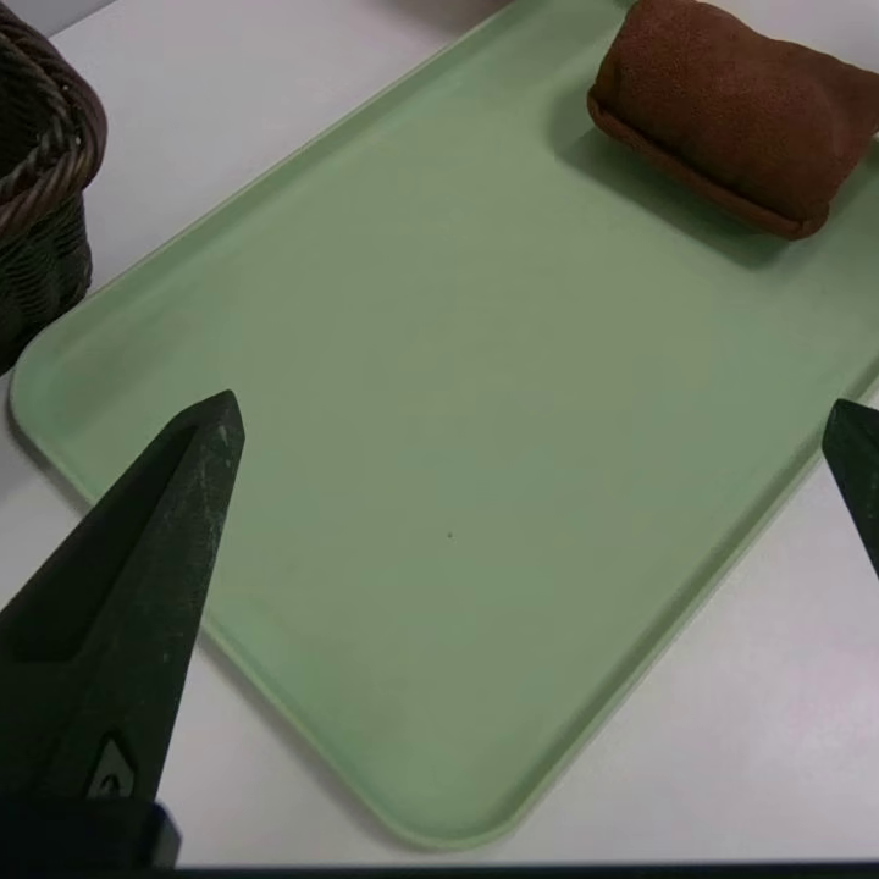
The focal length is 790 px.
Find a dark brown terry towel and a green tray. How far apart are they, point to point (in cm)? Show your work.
Dark brown terry towel: at (750, 114), depth ≈ 32.7 cm
Green tray: at (538, 364), depth ≈ 34.0 cm
Offset in the image plane ≈ 13.5 cm
Depth offset = 34.0 − 32.7 = 1.3 cm
Total distance = √(offset in the image plane² + depth offset²) = √(13.5² + 1.3²) = 13.6 cm
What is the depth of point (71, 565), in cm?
8.5
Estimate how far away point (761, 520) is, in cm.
30.9
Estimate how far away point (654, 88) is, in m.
0.341
